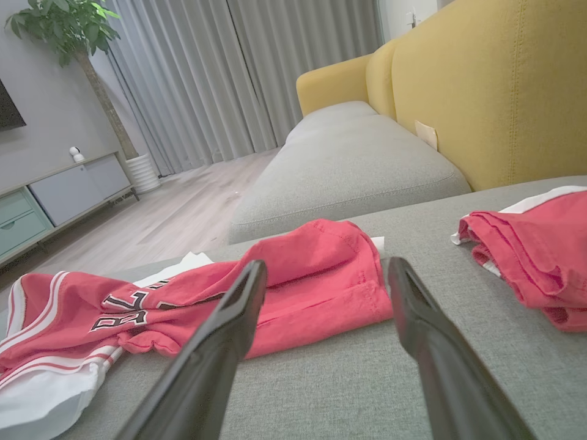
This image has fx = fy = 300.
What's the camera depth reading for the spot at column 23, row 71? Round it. 264 centimetres
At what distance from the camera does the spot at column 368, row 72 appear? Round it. 232 centimetres
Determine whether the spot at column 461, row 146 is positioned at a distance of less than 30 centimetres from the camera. No
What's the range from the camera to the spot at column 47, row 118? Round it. 276 centimetres
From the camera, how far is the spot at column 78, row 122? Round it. 307 centimetres
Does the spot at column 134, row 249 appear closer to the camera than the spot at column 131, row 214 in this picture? Yes
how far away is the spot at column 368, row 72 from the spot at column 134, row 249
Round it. 203 centimetres
